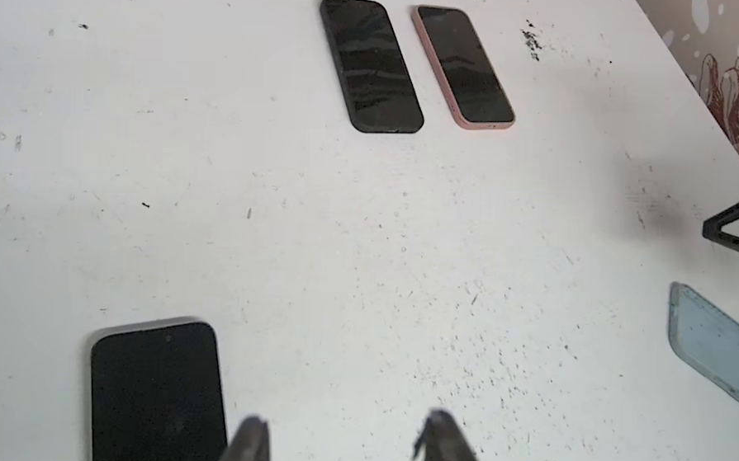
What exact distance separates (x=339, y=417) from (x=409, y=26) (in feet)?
1.240

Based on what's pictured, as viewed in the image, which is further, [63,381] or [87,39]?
[87,39]

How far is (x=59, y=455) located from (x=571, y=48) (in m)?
0.659

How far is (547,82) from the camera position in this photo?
63.9cm

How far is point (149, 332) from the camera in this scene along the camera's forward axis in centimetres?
33.8

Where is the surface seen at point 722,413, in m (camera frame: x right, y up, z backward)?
(0.299, -0.139, -0.525)

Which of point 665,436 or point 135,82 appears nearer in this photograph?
point 135,82

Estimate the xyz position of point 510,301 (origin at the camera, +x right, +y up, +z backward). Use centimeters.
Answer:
(11.3, -4.9, -47.6)

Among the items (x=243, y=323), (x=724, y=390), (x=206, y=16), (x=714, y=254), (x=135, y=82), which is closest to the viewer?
(x=243, y=323)

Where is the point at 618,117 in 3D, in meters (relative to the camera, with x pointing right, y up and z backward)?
(0.295, 0.130, -0.667)

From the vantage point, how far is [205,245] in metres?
0.381

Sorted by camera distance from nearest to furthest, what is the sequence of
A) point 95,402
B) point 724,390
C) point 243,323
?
1. point 95,402
2. point 243,323
3. point 724,390

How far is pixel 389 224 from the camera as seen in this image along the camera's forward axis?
455mm

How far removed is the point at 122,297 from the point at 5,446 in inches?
3.43

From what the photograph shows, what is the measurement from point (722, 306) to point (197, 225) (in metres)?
0.516

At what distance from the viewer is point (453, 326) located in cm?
44.2

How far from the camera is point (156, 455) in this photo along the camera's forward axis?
0.318 m

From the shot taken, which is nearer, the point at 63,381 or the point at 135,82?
the point at 63,381

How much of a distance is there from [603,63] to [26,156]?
0.657m

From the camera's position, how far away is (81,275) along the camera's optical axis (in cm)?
34.0

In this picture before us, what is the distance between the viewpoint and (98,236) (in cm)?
35.2

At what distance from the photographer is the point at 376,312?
0.417 meters

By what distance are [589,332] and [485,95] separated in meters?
0.227
